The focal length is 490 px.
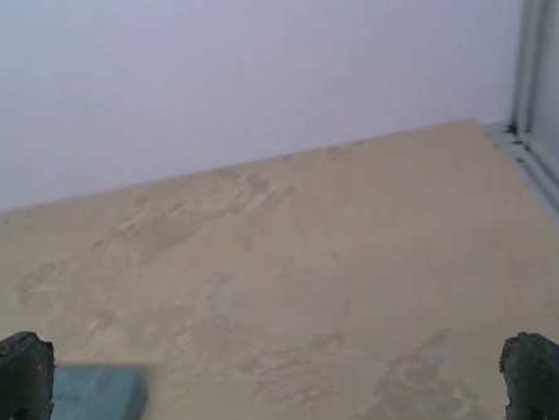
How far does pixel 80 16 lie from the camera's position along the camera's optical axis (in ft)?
1.92

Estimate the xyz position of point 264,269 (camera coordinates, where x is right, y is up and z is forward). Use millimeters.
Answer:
(-18, -69, 569)

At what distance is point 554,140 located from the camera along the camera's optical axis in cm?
64.3

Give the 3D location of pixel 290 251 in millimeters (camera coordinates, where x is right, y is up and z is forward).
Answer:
(13, -49, 584)

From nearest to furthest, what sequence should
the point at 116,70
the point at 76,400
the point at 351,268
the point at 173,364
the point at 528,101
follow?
the point at 76,400 < the point at 173,364 < the point at 351,268 < the point at 116,70 < the point at 528,101

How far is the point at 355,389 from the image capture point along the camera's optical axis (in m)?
0.44

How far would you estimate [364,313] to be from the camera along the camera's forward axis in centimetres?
49.8

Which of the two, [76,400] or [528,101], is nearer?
[76,400]

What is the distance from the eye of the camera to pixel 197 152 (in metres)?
0.73

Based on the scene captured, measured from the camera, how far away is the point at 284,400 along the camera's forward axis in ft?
1.46

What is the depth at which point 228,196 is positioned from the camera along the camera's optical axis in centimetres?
69.0

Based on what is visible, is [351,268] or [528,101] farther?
[528,101]

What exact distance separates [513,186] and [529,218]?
5.8 cm

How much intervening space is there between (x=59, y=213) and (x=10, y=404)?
28.25 inches

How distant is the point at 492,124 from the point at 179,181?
0.48 metres

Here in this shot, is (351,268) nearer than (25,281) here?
Yes

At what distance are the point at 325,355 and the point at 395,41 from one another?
0.41 m

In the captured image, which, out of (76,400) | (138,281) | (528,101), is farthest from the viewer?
(528,101)

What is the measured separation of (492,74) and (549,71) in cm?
7.5

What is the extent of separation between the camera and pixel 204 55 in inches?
24.87

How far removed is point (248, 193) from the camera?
68.7 cm

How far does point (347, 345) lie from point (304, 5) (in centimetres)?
40.6

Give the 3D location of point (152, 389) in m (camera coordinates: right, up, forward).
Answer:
(-0.125, -0.175, 0.480)
